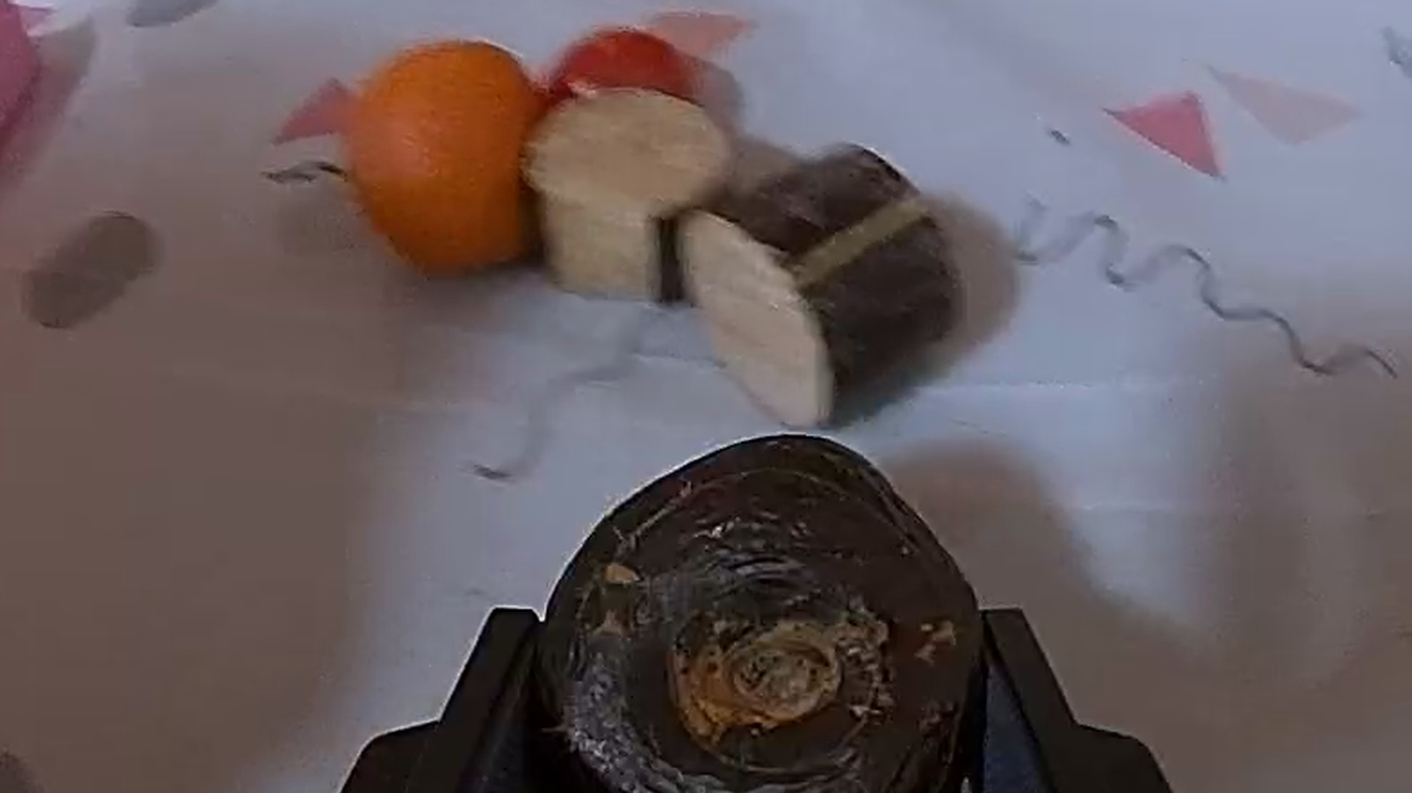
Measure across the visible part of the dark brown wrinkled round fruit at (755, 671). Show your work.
Physical span ≈ 4.2 cm
Endpoints: (540, 643), (969, 700)
Span in pixels = √((969 − 540)² + (700 − 643)²) = 433 px
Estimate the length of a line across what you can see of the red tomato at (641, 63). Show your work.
Physical span ≈ 2.5 cm
Endpoints: (555, 66), (690, 62)
Span in pixels = √((690 − 555)² + (66 − 62)²) = 135 px
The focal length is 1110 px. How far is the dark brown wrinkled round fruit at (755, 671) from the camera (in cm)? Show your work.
Distance from the camera = focal length × physical span / span in pixels = 1110 × 4.2 / 433 = 10.8 cm
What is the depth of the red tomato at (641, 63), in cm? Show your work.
Distance from the camera = focal length × physical span / span in pixels = 1110 × 2.5 / 135 = 20.6 cm
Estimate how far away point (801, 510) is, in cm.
10.9
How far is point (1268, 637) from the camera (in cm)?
13.2
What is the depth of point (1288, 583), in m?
0.137
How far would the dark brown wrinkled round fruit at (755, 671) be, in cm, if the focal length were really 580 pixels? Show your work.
Distance from the camera = focal length × physical span / span in pixels = 580 × 4.2 / 433 = 5.6 cm
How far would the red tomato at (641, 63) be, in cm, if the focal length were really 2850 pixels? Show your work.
Distance from the camera = focal length × physical span / span in pixels = 2850 × 2.5 / 135 = 52.8 cm
